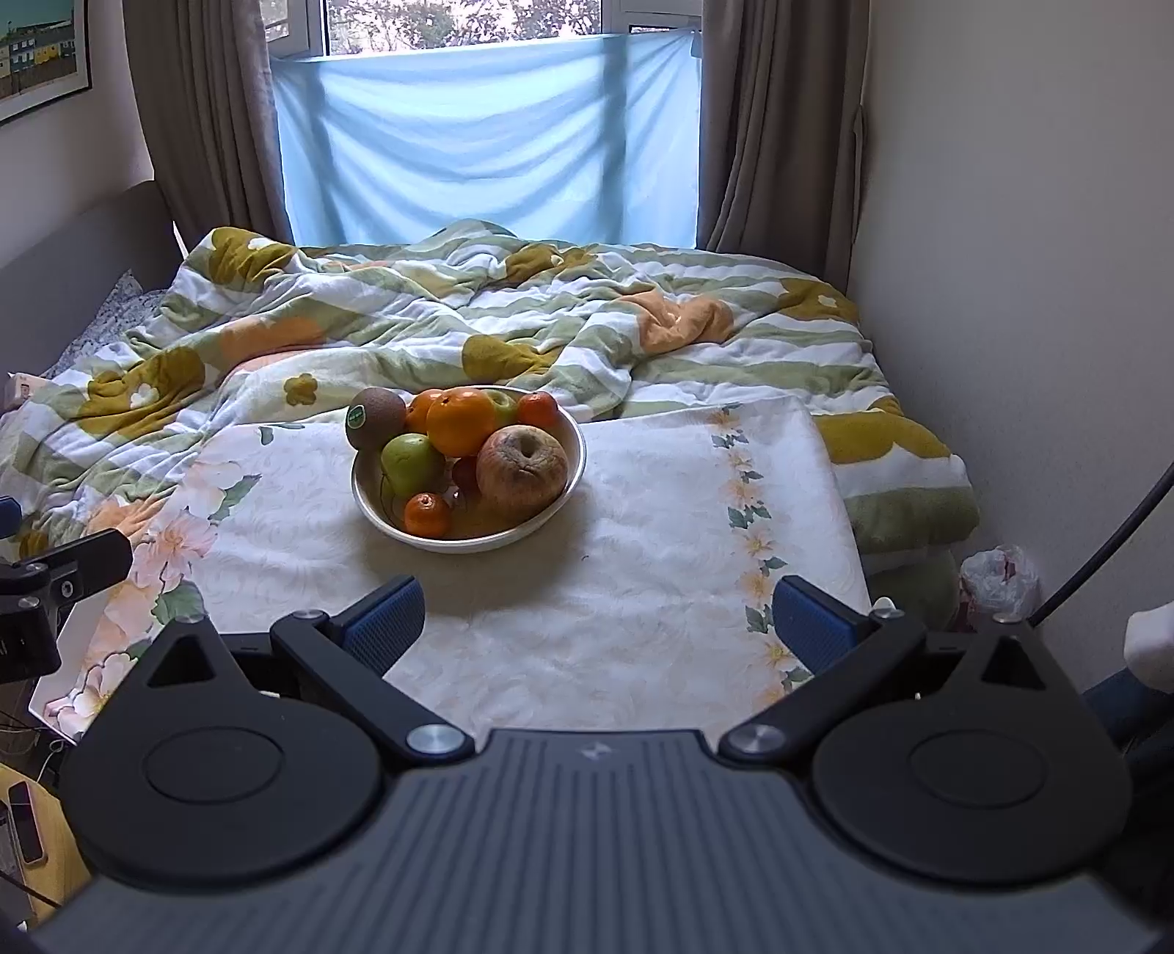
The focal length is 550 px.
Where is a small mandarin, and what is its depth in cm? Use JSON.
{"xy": [427, 514], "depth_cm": 39.0}
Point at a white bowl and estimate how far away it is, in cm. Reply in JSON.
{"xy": [469, 542], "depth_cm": 36.9}
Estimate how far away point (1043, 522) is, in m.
0.612
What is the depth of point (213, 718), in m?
0.051
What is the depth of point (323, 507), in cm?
43.6
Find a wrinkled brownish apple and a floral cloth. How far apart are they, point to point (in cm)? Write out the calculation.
Wrinkled brownish apple: at (523, 470), depth ~ 38.5 cm
Floral cloth: at (646, 528), depth ~ 42.5 cm
Offset in the image plane ~ 10.2 cm
Depth offset = 42.5 - 38.5 = 4.0 cm
Straight-line distance = sqrt(offset in the image plane**2 + depth offset**2) = sqrt(10.2**2 + 4.0**2) = 11.0 cm
